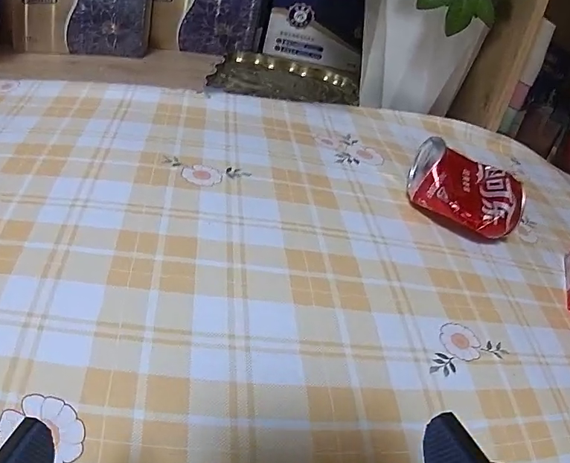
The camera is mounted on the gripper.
**Question:** Where in the image do you see a checked tablecloth, and how far from the camera (in cm)?
**Answer:** column 164, row 299, 23.8cm

**Question:** Check whether the camera can see a flat metal tray. Answer yes or no.
**Answer:** Yes.

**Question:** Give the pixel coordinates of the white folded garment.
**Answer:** I don't see the white folded garment anywhere in the frame.

